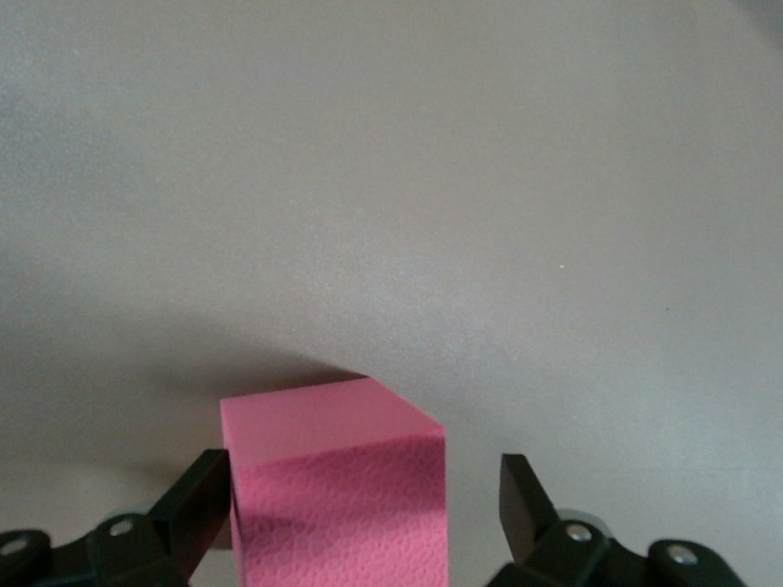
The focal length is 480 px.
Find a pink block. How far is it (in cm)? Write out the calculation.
Location: (338, 464)
Endpoints: (234, 485), (444, 481)
Apparent size = √((444 − 234)² + (485 − 481)²) = 210 px
Real size ≈ 5.8 cm
Depth = focal length × real size / apparent size = 480 × 5.8 / 210 = 13.3 cm
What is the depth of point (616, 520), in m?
0.253
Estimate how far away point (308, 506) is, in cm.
12.3
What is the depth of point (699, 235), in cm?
25.6
